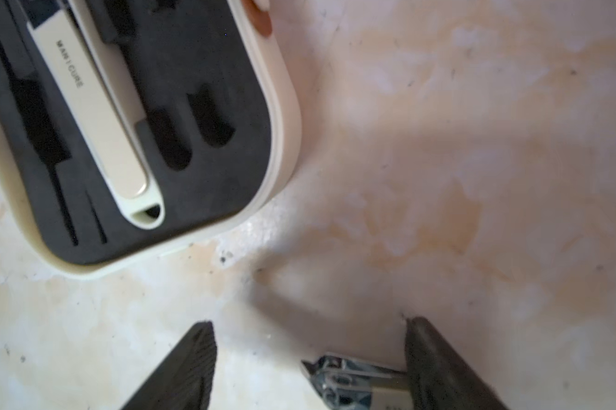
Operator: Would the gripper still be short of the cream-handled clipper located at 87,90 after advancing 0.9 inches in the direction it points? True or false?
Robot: true
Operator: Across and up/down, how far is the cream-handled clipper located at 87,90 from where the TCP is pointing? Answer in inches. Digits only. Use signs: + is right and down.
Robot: -2.7, -2.6
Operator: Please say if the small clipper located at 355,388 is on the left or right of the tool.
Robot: right
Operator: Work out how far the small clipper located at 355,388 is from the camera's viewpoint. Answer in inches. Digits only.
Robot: 3.8
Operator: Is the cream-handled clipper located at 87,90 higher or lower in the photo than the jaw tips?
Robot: higher
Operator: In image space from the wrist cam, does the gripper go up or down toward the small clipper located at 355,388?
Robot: down
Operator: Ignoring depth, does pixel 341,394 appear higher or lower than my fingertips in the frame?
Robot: lower
